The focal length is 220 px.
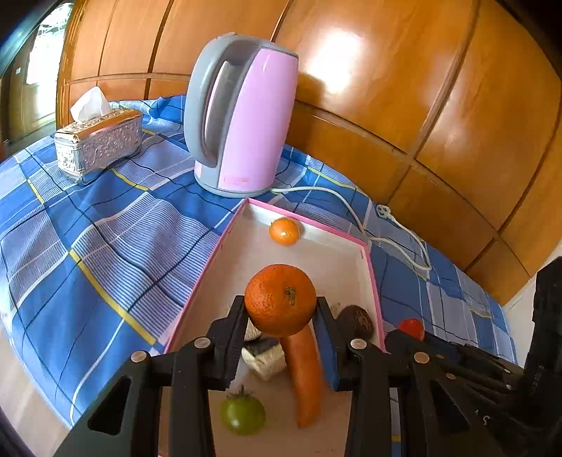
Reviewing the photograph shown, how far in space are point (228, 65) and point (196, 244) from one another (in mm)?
228

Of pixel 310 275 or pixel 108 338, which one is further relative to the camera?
pixel 310 275

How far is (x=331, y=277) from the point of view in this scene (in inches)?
10.63

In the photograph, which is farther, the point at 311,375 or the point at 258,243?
the point at 258,243

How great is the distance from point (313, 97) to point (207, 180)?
0.980 ft

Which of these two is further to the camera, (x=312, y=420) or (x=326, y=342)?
(x=312, y=420)

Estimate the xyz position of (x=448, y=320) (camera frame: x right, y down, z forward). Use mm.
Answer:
(323, 143, 301)

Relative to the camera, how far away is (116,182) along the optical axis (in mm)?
276

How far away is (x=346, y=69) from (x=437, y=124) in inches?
9.06

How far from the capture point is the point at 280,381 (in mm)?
158

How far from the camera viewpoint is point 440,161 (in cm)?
36.7

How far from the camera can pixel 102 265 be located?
17.1 cm

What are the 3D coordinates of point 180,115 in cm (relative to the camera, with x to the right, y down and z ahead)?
(-26.7, -35.2, 46.3)

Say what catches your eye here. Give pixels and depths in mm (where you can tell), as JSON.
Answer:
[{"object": "silver tissue box", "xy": [98, 144]}, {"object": "dark round fruit", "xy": [357, 320], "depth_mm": 205}, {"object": "carrot", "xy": [306, 373], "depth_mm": 152}, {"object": "blue checked cloth", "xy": [88, 246]}, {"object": "pink-rimmed tray", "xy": [318, 225], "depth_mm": 296}, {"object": "pink electric kettle", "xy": [242, 116], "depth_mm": 240}]

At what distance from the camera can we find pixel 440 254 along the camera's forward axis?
0.455 m

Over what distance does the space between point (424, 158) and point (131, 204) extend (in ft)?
1.881

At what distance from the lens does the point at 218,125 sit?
0.796ft

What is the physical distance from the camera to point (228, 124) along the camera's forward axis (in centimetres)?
24.3
